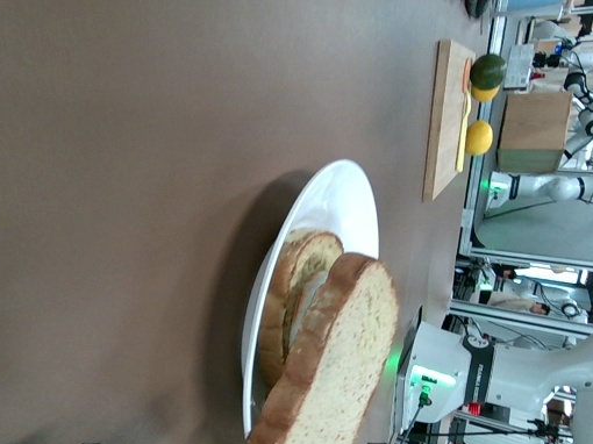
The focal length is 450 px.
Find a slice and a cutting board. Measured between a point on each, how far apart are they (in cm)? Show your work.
Slice: at (305, 432), depth ~ 24.8 cm
Cutting board: at (448, 105), depth ~ 72.8 cm
Offset across the image ~ 46.5 cm
Depth offset = 72.8 - 24.8 = 48.0 cm
Total distance = sqrt(offset across the image**2 + depth offset**2) = sqrt(46.5**2 + 48.0**2) = 66.8 cm
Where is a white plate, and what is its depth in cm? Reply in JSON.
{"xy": [336, 202], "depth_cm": 31.4}
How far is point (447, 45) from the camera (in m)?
0.66
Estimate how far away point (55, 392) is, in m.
0.16
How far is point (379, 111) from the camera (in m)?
0.45
